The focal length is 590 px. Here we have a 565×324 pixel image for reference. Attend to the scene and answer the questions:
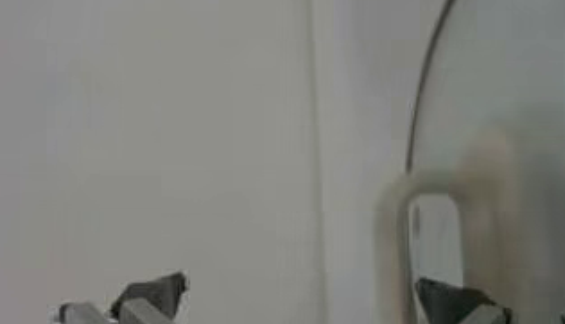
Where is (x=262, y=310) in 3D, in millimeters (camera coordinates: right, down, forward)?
(-20, 145, 582)

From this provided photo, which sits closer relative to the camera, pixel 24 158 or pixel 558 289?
pixel 558 289

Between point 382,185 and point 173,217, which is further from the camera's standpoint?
point 173,217

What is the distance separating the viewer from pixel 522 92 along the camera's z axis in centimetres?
23.6

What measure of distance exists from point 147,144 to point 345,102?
0.205m

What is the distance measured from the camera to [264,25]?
59.0 centimetres

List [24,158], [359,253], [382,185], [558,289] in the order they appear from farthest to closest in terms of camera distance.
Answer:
1. [24,158]
2. [359,253]
3. [382,185]
4. [558,289]

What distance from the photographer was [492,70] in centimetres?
25.7

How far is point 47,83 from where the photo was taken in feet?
1.854

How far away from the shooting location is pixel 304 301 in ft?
1.924

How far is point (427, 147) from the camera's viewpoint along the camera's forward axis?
0.329 meters

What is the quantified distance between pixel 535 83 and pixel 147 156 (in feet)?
1.363

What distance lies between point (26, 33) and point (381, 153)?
372 mm

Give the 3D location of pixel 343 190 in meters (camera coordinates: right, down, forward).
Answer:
(0.052, 0.024, 0.505)

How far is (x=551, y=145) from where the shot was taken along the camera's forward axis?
0.221 meters

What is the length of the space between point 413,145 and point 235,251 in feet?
0.918

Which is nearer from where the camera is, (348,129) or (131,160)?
(348,129)

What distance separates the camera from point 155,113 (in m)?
0.576

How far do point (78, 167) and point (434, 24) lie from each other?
15.32 inches

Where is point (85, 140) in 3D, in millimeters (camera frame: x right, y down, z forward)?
(-190, -21, 567)

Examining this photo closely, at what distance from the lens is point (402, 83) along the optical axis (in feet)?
1.175

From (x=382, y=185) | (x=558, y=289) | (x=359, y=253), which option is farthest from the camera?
(x=359, y=253)

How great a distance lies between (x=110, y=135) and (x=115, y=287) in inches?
5.74
